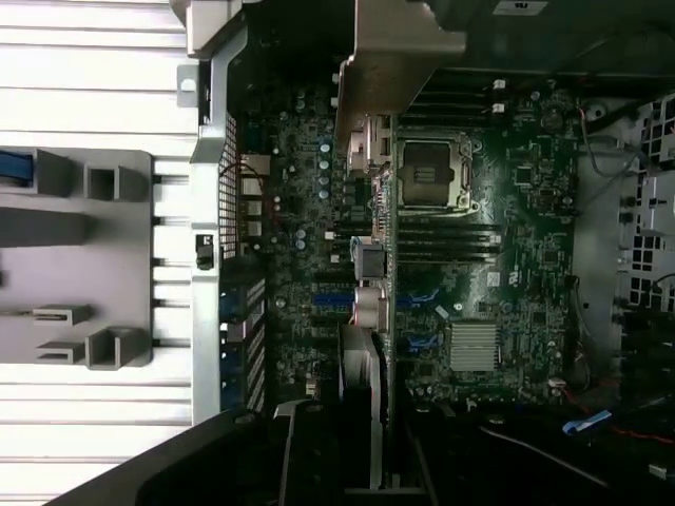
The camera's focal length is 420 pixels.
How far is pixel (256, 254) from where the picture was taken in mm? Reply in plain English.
From where the picture was taken, pixel (256, 254) is about 373 mm away.
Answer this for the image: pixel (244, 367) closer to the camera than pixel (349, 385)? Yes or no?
no
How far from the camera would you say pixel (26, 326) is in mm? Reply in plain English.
Pixel (26, 326) lies at roughly 393 mm from the camera.
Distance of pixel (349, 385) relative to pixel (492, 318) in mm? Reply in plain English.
The distance of pixel (492, 318) from pixel (349, 385) is about 302 mm.
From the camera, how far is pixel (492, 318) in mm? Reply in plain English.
From the lens, pixel (492, 318) is about 389 mm away.
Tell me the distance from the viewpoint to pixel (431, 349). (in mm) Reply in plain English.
The image puts pixel (431, 349) at a depth of 390 mm.
